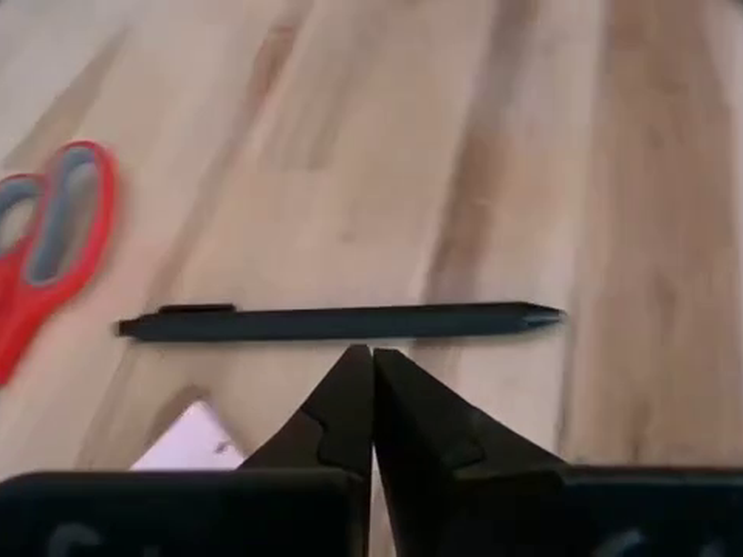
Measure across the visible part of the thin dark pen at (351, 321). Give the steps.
Actual size ≈ 14.8 cm
Opposite edges: (118, 324), (562, 320)
Apparent size = √((562 - 118)² + (324 - 320)²) = 444 px
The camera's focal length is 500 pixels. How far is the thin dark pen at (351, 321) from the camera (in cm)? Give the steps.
Distance from the camera = focal length · actual size / apparent size = 500 · 14.8 / 444 = 16.7 cm
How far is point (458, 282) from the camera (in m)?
0.162
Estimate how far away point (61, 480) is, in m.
0.034
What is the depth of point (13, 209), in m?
0.227
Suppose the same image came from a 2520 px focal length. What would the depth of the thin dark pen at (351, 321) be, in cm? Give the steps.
Distance from the camera = focal length · actual size / apparent size = 2520 · 14.8 / 444 = 84.0 cm
